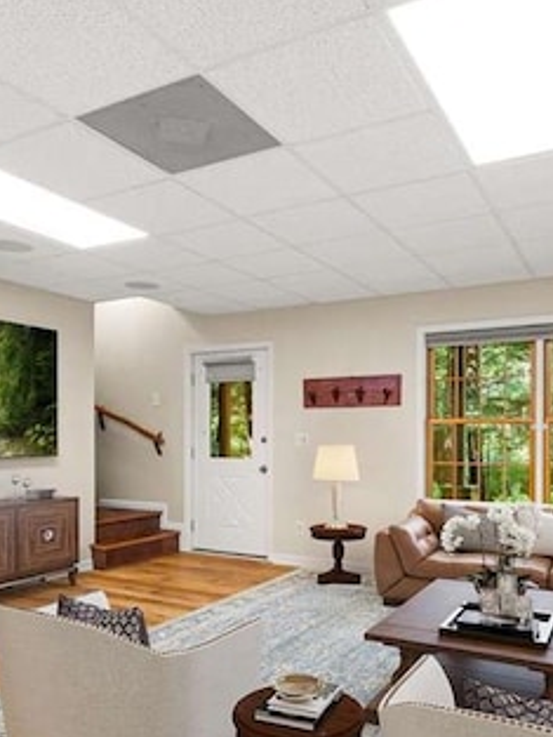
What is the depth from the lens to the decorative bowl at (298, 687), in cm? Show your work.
Opposite edges: (274, 686), (322, 686)
Physical size across the line of sight: about 13.6 cm
Apparent size = 322 - 274 = 48 px
Focal length: about 660 px
Depth = focal length * physical size / apparent size = 660 * 13.6 / 48 = 187.0 cm
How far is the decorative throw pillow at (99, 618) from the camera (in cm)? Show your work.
Opposite edges: (57, 600), (149, 633)
Physical size across the line of sight: about 35.8 cm
Apparent size = sqrt((149 - 57)^2 + (633 - 600)^2) = 98 px
Depth = focal length * physical size / apparent size = 660 * 35.8 / 98 = 241.1 cm
